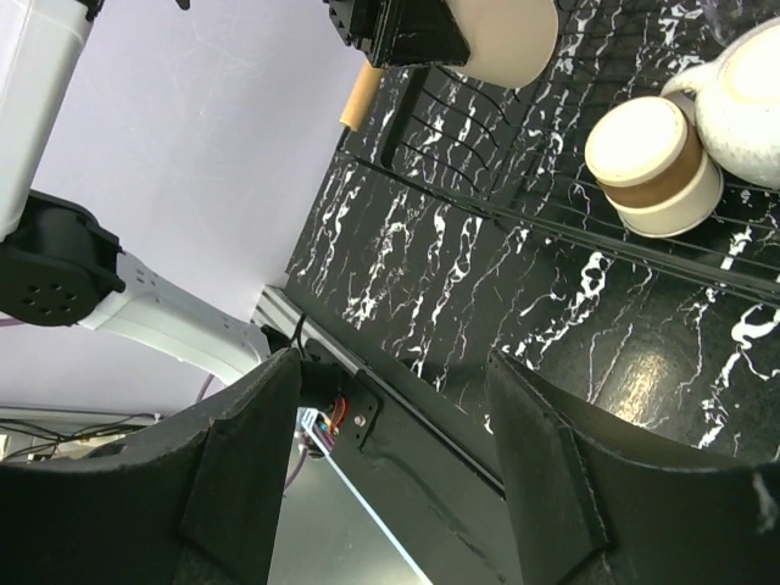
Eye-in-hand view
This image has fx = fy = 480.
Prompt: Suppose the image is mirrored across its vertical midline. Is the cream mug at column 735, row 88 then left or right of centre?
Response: left

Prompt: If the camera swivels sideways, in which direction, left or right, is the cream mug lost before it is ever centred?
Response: left

